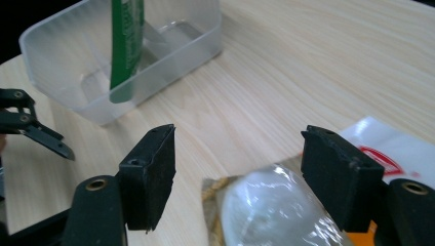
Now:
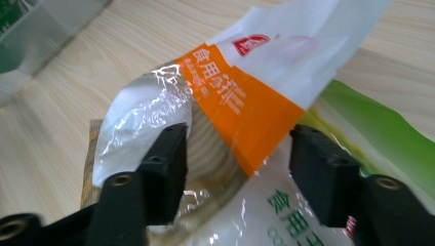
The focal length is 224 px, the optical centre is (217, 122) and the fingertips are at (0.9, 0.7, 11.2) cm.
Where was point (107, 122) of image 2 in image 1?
[242, 202]
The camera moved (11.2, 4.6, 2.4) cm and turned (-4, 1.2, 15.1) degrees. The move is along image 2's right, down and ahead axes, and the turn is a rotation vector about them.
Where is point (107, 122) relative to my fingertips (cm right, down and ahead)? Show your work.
Same point in image 1: (242, 202)
Lens distortion: small
Corrected for the turn = (242, 202) rotated by (4, -1.2, -15.1) degrees = (254, 176)
Disparity in x = 254 - 107 = 147 px
Pixels from centre = 254 - 217 = 37 px
Depth = (focal length * move right - pixels from centre * move ahead) / disparity = (224 * 11.2 - 37 * 2.4) / 147 = (2508.8 - 88.8) / 147 = 2420 / 147 = 16.5 cm
Right of the camera = (x - centre x) * depth / focal length = (107 - 217) * 16.5 / 224 = -8.1 cm
Down from the camera = (y - centre y) * depth / focal length = (122 - 122) * 16.5 / 224 = 0.0 cm
Offset = (right, down, depth) - fingertips = (-8.1, 0.0, 16.5) - (0.9, 0.7, 11.2) = (-9.0, -0.7, 5.3) cm
Would closing now pinch that exact spot? no
